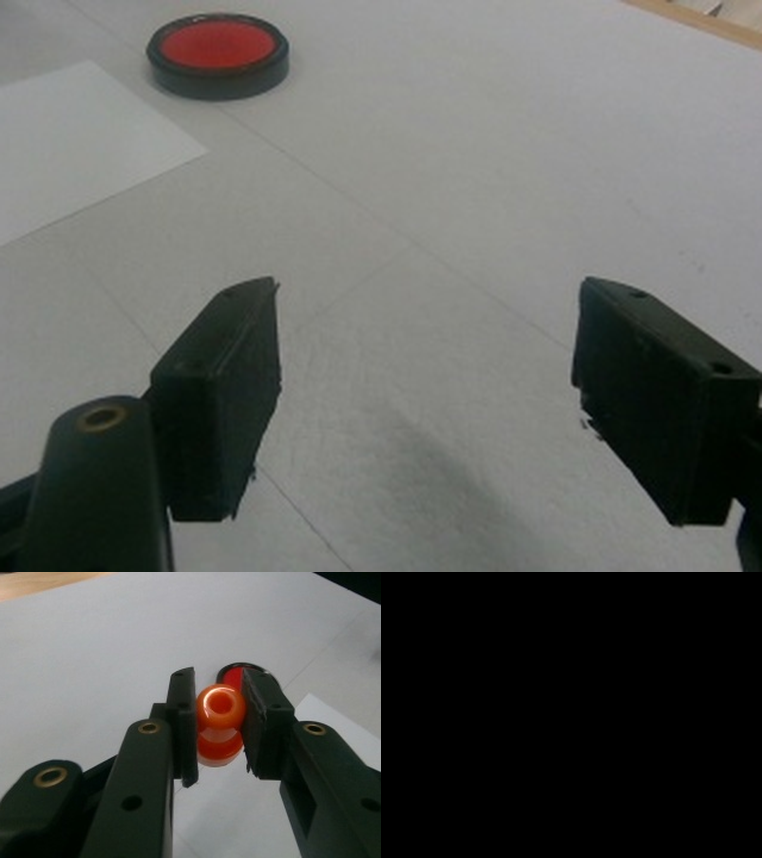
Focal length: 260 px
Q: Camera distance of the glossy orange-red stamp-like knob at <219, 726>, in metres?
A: 0.101 m
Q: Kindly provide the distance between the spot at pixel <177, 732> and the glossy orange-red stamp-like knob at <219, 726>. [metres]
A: 0.023 m
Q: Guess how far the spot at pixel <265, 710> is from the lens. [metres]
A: 0.082 m
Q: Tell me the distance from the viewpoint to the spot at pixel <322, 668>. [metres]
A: 0.315 m
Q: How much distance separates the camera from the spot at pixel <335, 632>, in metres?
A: 0.378 m
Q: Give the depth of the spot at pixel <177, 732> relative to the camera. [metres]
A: 0.084 m
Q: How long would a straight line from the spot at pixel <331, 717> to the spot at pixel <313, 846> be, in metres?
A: 0.237 m
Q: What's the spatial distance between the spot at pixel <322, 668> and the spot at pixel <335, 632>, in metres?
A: 0.106 m
